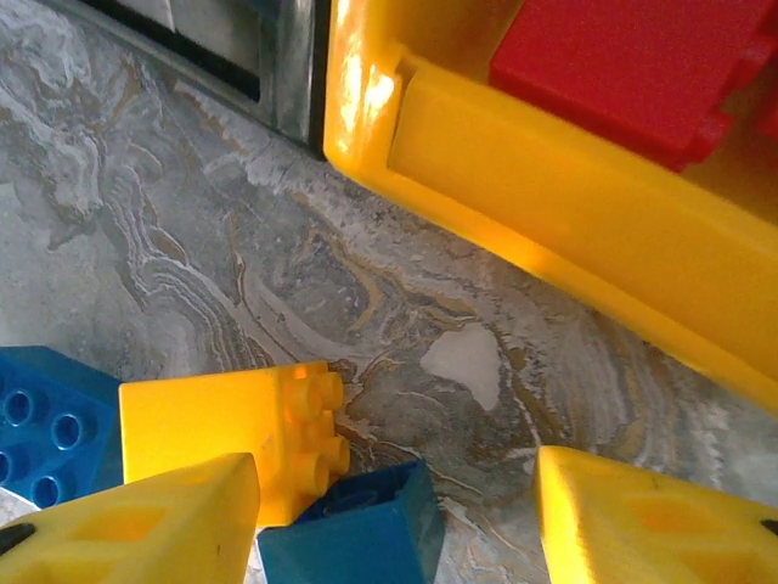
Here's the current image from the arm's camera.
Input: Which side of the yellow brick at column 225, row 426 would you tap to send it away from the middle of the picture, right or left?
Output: right
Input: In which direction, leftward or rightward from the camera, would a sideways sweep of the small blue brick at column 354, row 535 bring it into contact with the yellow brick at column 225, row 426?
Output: leftward
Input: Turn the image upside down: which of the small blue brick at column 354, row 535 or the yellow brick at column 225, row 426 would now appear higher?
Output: the small blue brick
